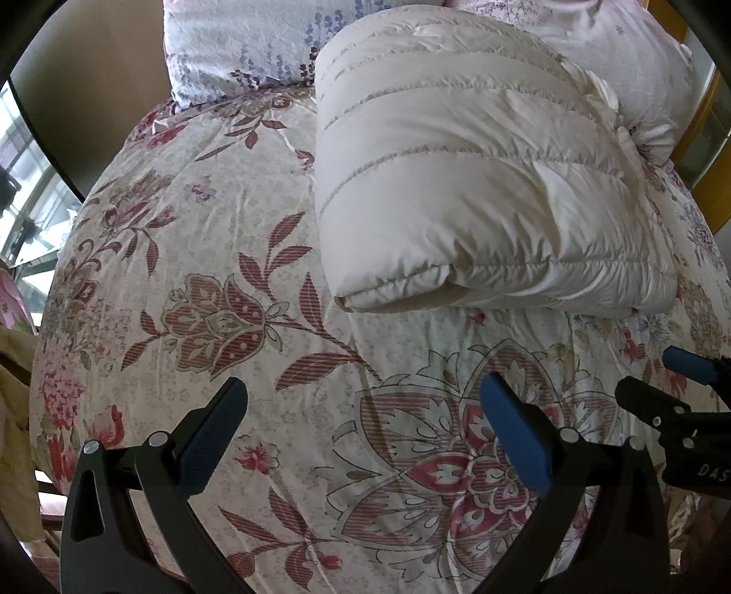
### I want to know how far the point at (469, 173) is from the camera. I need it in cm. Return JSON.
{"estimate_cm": 8.4}

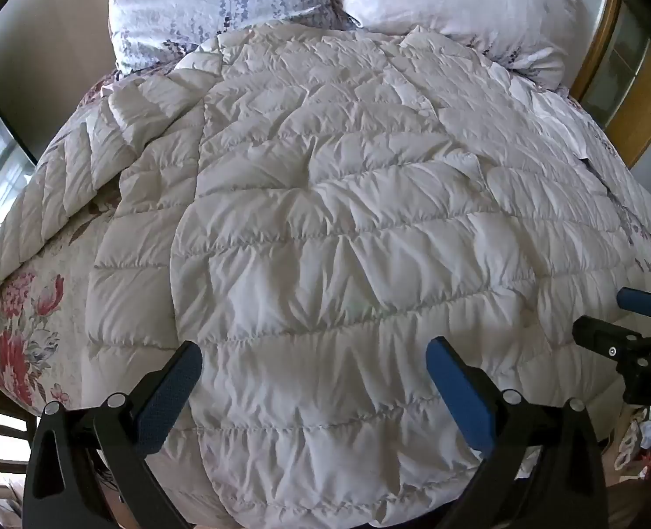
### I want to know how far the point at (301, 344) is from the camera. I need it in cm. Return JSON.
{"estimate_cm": 11.8}

